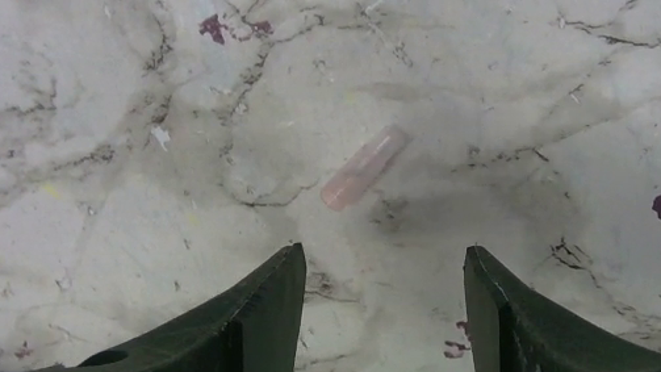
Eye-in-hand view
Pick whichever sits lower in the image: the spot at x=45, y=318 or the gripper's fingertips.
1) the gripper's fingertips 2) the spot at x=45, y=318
2
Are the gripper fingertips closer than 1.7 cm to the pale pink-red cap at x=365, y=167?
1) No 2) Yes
1
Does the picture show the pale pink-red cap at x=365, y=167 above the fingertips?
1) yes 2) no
1
